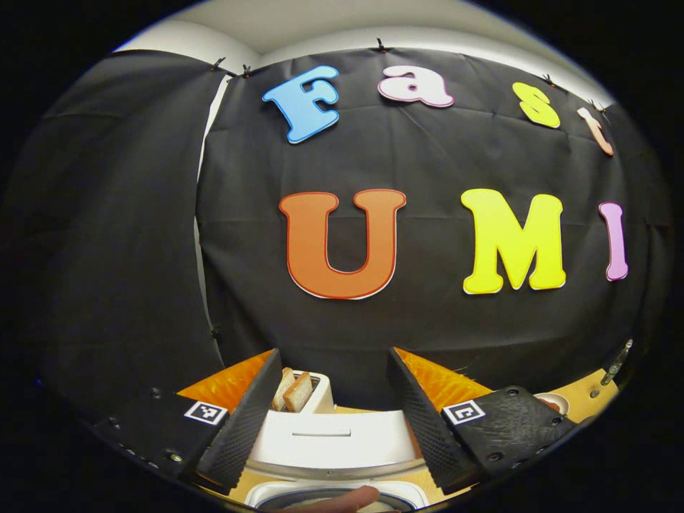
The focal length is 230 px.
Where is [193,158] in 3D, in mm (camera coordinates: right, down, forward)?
(-453, -343, 522)

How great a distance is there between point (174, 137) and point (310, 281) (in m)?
0.648

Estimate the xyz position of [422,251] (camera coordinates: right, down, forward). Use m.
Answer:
(0.197, -0.015, 0.528)

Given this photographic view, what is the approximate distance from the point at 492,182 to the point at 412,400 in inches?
24.39

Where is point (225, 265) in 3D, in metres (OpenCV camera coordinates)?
(-0.338, 0.028, 0.597)

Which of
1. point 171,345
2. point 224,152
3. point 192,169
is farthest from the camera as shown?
point 224,152

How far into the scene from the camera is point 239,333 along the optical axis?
0.626 metres

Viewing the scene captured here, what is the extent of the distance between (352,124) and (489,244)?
1.722 ft

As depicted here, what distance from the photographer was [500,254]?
0.485 metres

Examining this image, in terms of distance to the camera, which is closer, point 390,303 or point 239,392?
point 239,392

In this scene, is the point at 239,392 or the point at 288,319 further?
the point at 288,319

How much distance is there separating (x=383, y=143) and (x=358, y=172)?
0.119 meters

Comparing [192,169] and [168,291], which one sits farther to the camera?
[192,169]

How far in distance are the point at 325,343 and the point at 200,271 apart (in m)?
0.447

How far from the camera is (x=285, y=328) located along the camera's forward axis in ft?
1.931

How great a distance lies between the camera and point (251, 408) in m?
0.080

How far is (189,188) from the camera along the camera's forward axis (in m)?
0.530

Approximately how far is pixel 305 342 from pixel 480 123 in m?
0.884

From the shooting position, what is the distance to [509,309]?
47.5 cm

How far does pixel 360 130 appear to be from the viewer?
0.540 metres

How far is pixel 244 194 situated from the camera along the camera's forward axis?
0.592 m

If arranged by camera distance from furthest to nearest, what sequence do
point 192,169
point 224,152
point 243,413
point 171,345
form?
point 224,152 → point 192,169 → point 171,345 → point 243,413

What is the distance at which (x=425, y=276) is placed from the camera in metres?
0.527
